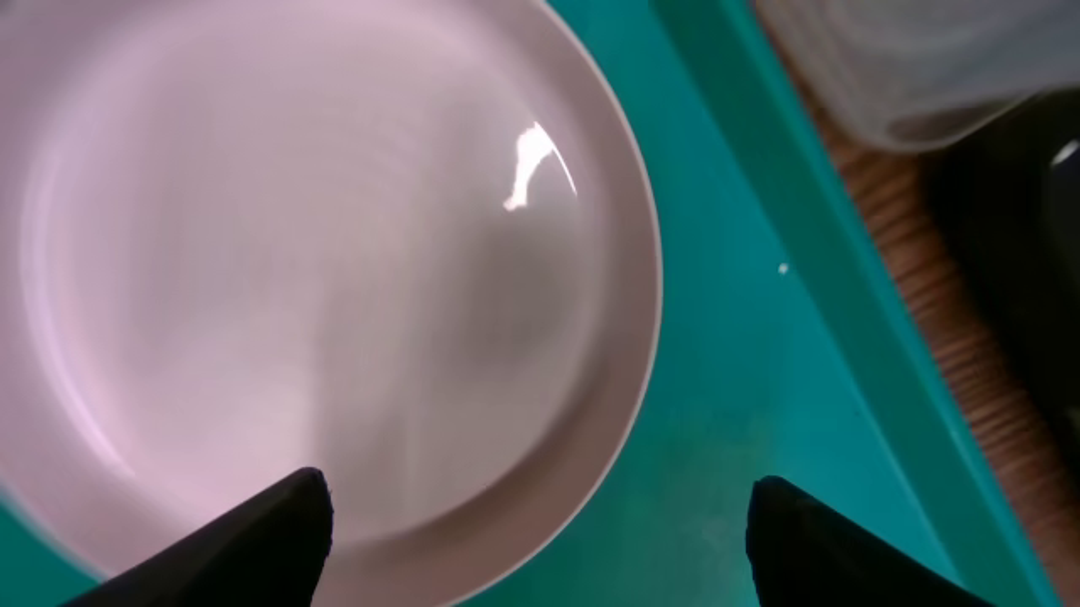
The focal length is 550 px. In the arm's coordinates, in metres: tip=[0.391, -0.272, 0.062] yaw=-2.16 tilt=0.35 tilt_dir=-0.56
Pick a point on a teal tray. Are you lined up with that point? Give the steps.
Teal tray: pixel (797, 395)
Spot straight below the gripper: (540, 403)
Error right in the image: about 0.075 m
Error up in the image: about 0.001 m
Image right, in the arm's axes = (cos(yaw), sin(yaw)) = (cos(-2.16), sin(-2.16)) = (-0.556, -0.831)
Image up, in the arm's axes = (-sin(yaw), cos(yaw)) = (0.831, -0.556)
Move = error right * image right + error up * image up = 0.075 * (-0.556, -0.831) + 0.001 * (0.831, -0.556) = (-0.041, -0.063) m
Target = tip + move = (0.391, -0.272) + (-0.041, -0.063) = (0.350, -0.335) m
Length of the move = sqrt((-0.041)^2 + (-0.063)^2) = 0.075 m
Lined up (within 0.02 m)? 0.075 >= 0.02, so no
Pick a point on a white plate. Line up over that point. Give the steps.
White plate: pixel (331, 262)
Spot straight below the gripper: (540, 403)
Error right in the image: about -0.058 m
Error up in the image: about 0.038 m
Image right, in the arm's axes = (cos(yaw), sin(yaw)) = (cos(-2.16), sin(-2.16)) = (-0.556, -0.831)
Image up, in the arm's axes = (-sin(yaw), cos(yaw)) = (0.831, -0.556)
Move = error right * image right + error up * image up = -0.058 * (-0.556, -0.831) + 0.038 * (0.831, -0.556) = (0.064, 0.027) m
Target = tip + move = (0.391, -0.272) + (0.064, 0.027) = (0.455, -0.245) m
Length of the move = sqrt(0.064^2 + 0.027^2) = 0.069 m
Lined up already (within 0.02 m)? 0.069 >= 0.02, so no
